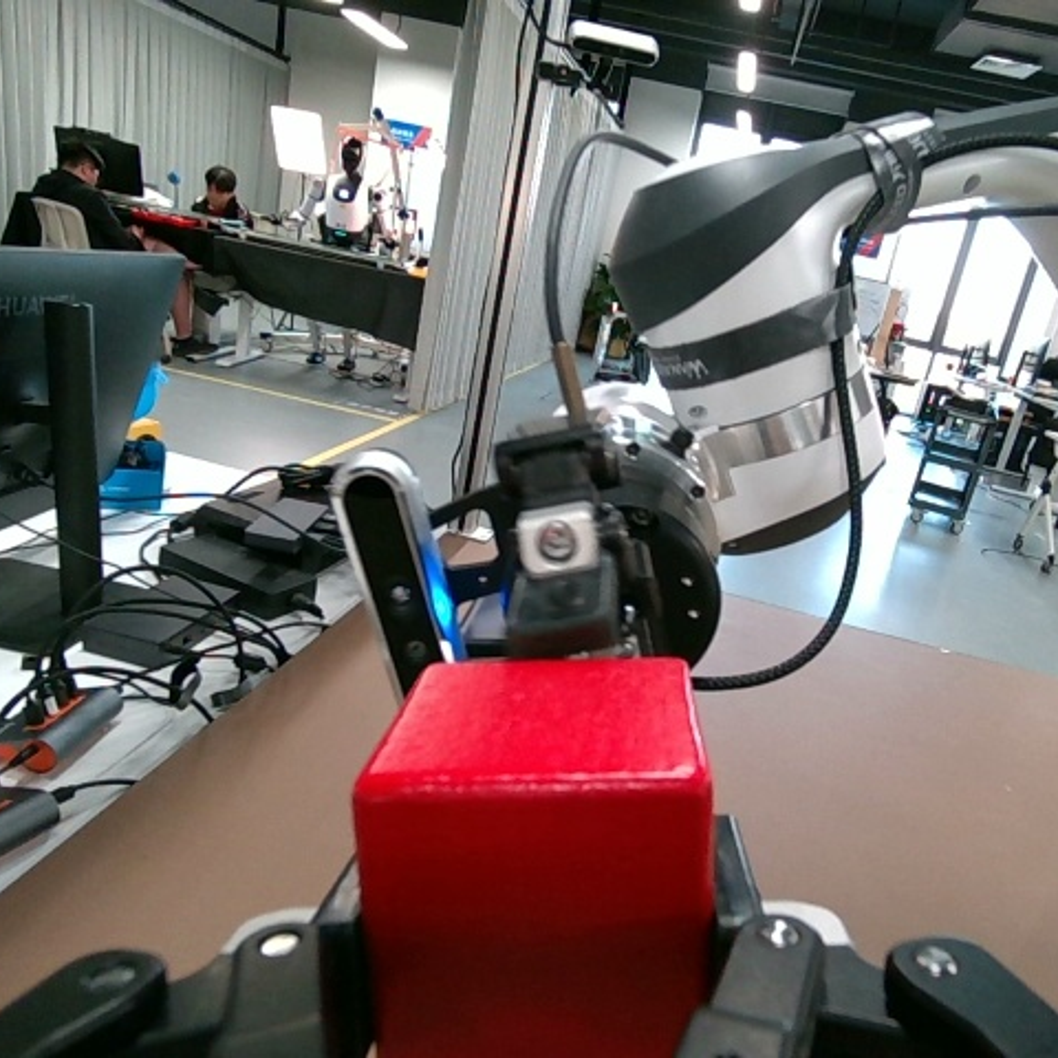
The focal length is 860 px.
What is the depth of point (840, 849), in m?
0.83
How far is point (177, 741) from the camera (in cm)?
77.9
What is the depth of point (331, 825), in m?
0.71
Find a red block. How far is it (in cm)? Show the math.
Pixel: (536, 803)
Endpoints: (360, 862), (711, 857)
Span in pixels = √((711 − 360)² + (862 − 857)²) = 351 px
Actual span ≈ 5.0 cm
Distance = focal length × actual span / span in pixels = 860 × 5.0 / 351 = 12.3 cm
